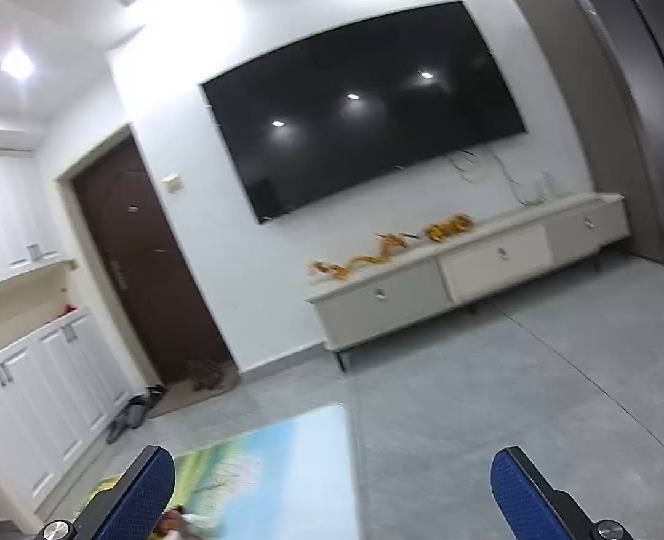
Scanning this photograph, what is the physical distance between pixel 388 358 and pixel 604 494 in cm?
125.7

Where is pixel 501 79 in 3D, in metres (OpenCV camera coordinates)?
(0.927, -1.123, 1.795)

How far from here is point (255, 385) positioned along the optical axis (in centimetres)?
212.2

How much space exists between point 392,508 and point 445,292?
114.2 centimetres

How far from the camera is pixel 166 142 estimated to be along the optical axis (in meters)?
1.985

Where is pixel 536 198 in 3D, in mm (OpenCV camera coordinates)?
(1192, -470, 1982)

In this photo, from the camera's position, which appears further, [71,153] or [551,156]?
[71,153]

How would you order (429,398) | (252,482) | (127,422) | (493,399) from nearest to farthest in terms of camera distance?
(252,482) < (493,399) < (429,398) < (127,422)

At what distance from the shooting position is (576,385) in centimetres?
102.0

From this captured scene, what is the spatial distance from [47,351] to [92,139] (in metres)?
1.594

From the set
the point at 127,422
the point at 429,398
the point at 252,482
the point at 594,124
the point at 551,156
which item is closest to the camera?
the point at 252,482

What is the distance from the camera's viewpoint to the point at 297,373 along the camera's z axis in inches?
81.18

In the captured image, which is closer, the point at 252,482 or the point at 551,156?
the point at 252,482

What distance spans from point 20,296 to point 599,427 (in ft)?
10.810

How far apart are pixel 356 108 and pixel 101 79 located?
2.036 metres

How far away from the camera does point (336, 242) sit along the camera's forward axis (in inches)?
80.50

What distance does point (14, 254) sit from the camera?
193.4cm

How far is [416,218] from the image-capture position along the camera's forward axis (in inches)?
79.34

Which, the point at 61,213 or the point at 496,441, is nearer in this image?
the point at 496,441

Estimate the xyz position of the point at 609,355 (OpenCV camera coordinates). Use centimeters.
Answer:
(100.6, 25.6, 107.5)

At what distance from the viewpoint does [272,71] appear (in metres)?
1.827

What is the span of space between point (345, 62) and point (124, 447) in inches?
102.74

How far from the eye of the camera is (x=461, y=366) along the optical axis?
1459 millimetres
